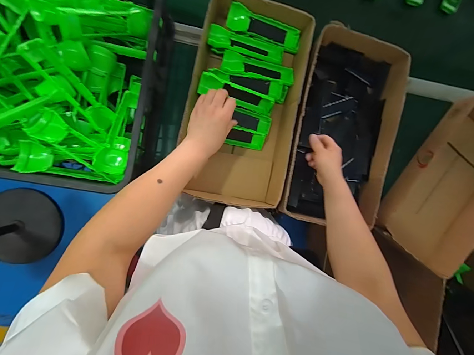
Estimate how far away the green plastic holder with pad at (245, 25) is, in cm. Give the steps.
Opposite edges: (228, 13), (298, 43)
True size ~ 17.3 cm
Size in the image = sqrt((298 - 228)**2 + (43 - 13)**2) = 76 px
Focal length ~ 240 px
Depth = focal length * true size / size in the image = 240 * 17.3 / 76 = 54.6 cm
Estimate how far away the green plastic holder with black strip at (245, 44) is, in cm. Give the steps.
Opposite edges: (208, 35), (282, 60)
True size ~ 17.4 cm
Size in the image = sqrt((282 - 208)**2 + (60 - 35)**2) = 78 px
Depth = focal length * true size / size in the image = 240 * 17.4 / 78 = 53.5 cm
